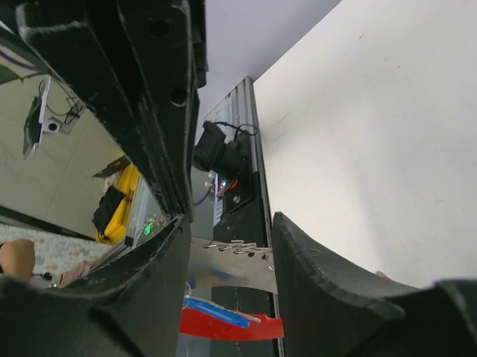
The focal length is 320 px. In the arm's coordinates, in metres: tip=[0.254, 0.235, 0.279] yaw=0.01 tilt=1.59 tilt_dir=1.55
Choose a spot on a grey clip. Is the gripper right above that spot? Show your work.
Grey clip: at (238, 268)
Spot straight below the gripper: (453, 334)
Gap right in the image ≈ -0.045 m
Gap up in the image ≈ 0.008 m
Image right, in the arm's axes = (cos(yaw), sin(yaw)) = (cos(0.01), sin(0.01)) = (1.000, 0.010)
Image up, in the arm's axes = (-sin(yaw), cos(yaw)) = (-0.010, 1.000)
Move = gap right × image right + gap up × image up = -0.045 × (1.000, 0.010) + 0.008 × (-0.010, 1.000) = (-0.045, 0.008) m
Goal = tip + move = (0.254, 0.235) + (-0.045, 0.008) = (0.209, 0.243) m
Length of the move = √((-0.045)² + 0.008²) = 0.046 m
Lined up (within 0.02 m)? 0.046 ≥ 0.02, so no
